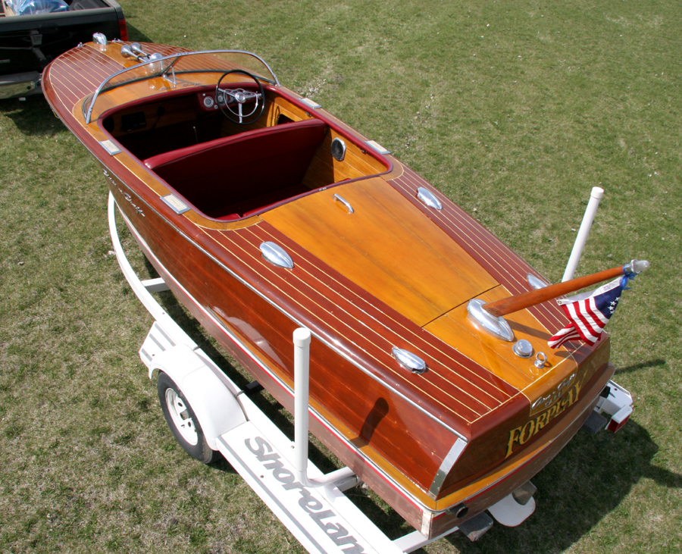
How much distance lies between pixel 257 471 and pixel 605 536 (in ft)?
6.71

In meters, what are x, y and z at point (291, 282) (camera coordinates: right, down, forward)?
(-0.26, 0.03, 2.70)

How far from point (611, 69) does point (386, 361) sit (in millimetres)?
7744

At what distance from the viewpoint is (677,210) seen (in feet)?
18.0

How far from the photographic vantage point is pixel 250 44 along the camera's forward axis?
7457 mm

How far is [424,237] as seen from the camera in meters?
3.05

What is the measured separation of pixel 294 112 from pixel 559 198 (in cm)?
305

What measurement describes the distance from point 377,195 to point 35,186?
3594mm

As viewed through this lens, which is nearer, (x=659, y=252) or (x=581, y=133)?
(x=659, y=252)

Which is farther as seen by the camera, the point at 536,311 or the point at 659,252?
the point at 659,252

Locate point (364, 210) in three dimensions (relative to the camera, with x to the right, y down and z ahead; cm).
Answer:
(14, -41, 313)

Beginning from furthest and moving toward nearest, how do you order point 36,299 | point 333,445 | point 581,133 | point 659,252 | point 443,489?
point 581,133 > point 659,252 > point 36,299 > point 333,445 > point 443,489

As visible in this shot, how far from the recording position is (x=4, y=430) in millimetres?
3143

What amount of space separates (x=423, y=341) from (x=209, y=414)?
122 cm

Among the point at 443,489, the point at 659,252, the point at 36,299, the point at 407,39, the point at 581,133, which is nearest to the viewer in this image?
the point at 443,489

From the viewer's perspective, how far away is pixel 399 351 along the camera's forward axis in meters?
2.40

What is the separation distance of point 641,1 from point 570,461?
415 inches

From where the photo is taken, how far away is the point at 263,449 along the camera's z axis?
2713mm

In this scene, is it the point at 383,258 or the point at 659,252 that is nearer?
the point at 383,258

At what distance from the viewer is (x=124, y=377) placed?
3506 millimetres

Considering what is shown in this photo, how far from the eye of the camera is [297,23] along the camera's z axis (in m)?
8.10

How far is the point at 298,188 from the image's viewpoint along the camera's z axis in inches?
168

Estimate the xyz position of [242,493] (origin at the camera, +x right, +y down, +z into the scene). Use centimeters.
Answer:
(-57, 127, 299)
